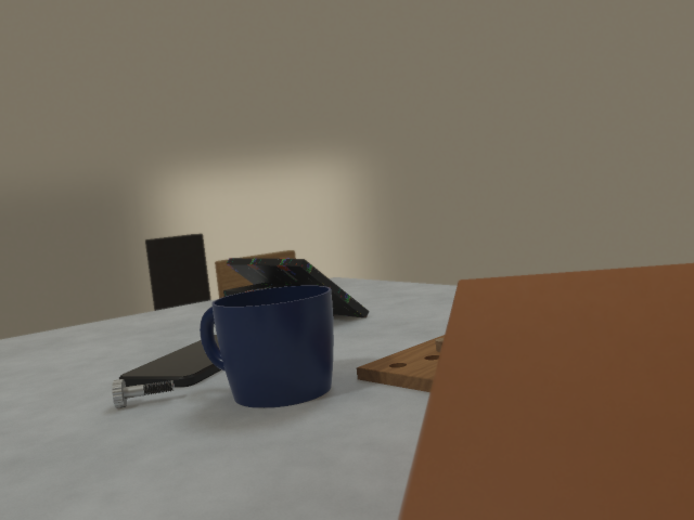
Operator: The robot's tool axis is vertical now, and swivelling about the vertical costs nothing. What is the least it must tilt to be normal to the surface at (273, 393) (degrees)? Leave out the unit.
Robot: 80
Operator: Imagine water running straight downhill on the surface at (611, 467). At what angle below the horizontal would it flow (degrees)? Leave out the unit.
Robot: 0
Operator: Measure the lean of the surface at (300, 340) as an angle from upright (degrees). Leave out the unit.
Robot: 4
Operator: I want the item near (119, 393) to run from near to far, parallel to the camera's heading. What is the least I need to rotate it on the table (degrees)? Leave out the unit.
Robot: 79
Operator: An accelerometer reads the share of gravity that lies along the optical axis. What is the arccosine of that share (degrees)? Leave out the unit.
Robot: 85
